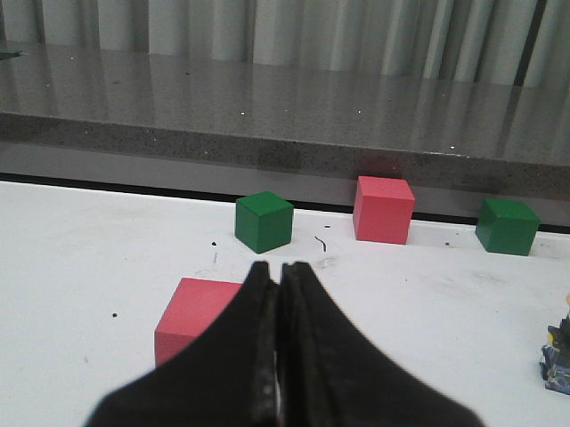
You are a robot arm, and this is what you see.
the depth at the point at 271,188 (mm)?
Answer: 584 mm.
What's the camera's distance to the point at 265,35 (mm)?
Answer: 1082 mm.
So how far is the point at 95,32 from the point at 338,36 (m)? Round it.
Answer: 0.63 m.
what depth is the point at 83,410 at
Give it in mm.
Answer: 289 mm.
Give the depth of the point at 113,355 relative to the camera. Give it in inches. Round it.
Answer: 13 in.
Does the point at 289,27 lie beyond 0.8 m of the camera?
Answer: Yes.
